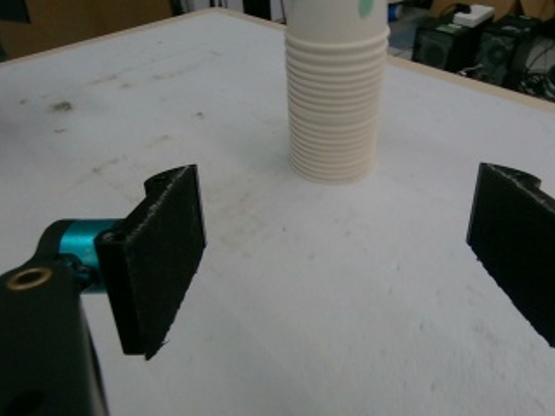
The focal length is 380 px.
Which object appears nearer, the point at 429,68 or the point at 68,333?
the point at 68,333

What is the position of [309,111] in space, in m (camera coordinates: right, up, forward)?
(0.023, 0.069, 0.268)

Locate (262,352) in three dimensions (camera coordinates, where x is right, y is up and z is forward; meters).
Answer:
(-0.008, -0.077, 0.201)

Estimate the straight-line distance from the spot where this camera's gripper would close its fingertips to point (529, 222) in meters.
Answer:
0.050

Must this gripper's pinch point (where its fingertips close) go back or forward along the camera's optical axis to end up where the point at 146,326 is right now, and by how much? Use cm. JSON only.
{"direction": "back", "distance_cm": 3.3}

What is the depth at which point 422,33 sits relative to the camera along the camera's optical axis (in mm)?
1452

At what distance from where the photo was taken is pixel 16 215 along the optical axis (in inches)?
11.71

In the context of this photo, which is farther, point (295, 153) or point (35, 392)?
point (295, 153)

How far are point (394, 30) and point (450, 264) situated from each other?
267.0 centimetres

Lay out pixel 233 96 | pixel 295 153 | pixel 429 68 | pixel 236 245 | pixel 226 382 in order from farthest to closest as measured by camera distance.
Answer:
1. pixel 429 68
2. pixel 233 96
3. pixel 295 153
4. pixel 236 245
5. pixel 226 382

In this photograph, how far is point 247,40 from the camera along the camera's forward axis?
562 millimetres

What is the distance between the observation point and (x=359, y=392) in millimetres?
182

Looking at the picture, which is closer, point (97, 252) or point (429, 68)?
point (97, 252)

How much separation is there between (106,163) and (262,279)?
0.195m

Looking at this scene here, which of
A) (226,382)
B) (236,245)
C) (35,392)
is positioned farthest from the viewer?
(236,245)

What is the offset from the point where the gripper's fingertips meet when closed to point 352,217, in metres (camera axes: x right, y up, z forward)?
(0.038, -0.001, 0.161)

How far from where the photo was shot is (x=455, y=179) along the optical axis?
29.8 cm

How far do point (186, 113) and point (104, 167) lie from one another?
0.107 metres

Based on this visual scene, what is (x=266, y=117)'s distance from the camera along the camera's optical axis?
39.0 centimetres

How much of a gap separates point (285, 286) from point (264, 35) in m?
0.466

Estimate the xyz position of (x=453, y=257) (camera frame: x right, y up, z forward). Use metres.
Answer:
(0.116, -0.032, 0.239)

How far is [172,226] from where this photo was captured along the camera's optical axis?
9.2cm

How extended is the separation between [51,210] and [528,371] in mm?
332

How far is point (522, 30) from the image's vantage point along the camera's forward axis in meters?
1.442

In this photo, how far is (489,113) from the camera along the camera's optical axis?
372 mm

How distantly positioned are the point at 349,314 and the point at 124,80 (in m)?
0.408

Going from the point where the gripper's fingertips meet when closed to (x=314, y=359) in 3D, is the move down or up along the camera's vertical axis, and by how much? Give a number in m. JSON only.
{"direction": "down", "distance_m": 0.073}
